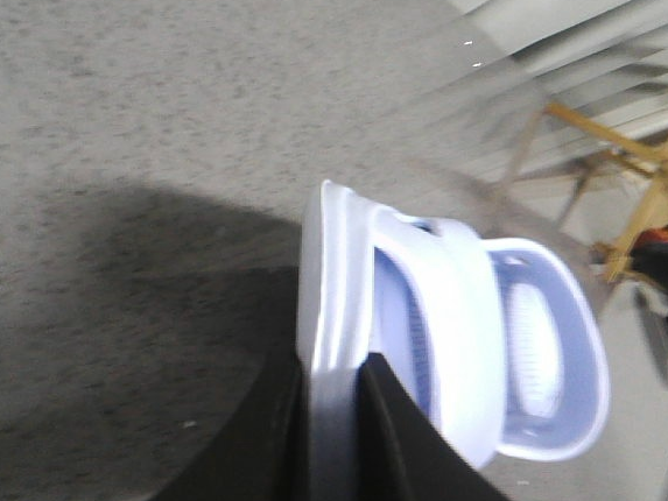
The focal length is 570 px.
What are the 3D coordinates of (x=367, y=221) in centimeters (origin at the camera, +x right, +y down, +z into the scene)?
(0.8, -0.7, 14.2)

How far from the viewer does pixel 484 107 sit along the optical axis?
2.078 feet

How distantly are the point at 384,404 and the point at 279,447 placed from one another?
0.020 m

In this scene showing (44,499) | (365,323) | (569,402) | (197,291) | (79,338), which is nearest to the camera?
(365,323)

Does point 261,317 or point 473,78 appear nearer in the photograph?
point 261,317

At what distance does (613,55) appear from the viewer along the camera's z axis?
0.876 metres

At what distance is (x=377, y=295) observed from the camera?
0.567 ft

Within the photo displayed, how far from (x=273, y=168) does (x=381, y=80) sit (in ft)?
0.578

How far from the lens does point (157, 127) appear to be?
0.766 feet

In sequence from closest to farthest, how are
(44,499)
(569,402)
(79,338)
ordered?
(44,499) < (79,338) < (569,402)

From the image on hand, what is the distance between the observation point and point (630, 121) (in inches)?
44.68

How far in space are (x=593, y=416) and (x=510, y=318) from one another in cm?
5.1

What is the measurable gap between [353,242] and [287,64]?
221mm

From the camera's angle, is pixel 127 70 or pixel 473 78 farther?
pixel 473 78

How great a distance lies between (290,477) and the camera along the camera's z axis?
9.4 cm

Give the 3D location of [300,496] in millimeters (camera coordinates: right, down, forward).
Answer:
(-6, 41, 99)

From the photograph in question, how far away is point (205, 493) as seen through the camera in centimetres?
6.8

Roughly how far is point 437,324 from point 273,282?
0.114 m

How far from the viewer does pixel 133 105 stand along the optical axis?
0.226 meters

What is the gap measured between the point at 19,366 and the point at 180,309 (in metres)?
0.063

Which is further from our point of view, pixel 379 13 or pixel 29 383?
pixel 379 13

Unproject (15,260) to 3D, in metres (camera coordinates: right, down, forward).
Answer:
(-0.095, 0.003, 0.172)

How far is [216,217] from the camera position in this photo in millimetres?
247
